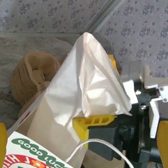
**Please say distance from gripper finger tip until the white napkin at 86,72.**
Around 0.158 m.

